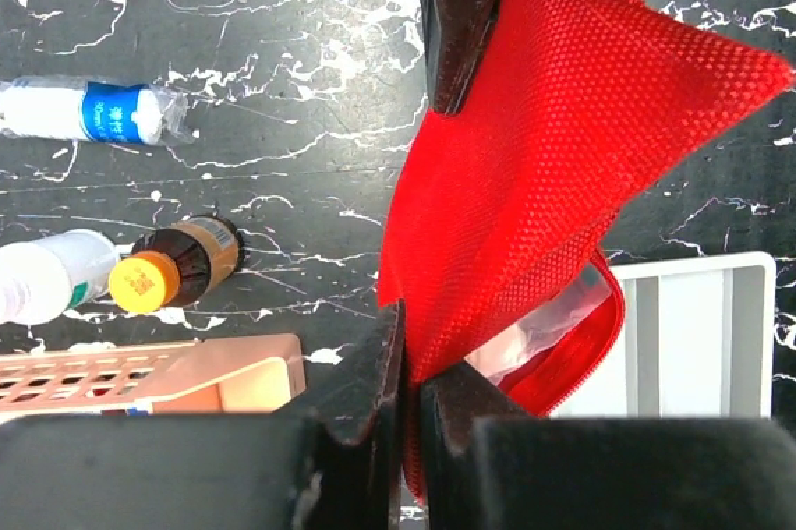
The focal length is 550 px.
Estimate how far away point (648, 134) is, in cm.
7.4
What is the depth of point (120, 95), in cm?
31.6
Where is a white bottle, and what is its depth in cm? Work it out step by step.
Pixel: (35, 279)
Edge pixels: (39, 240), (56, 316)
Apparent span = √((56 - 39)² + (316 - 240)²) = 78 px
True span ≈ 4.3 cm
Depth = focal length × true span / apparent span = 550 × 4.3 / 78 = 30.3 cm
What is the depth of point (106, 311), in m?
0.368
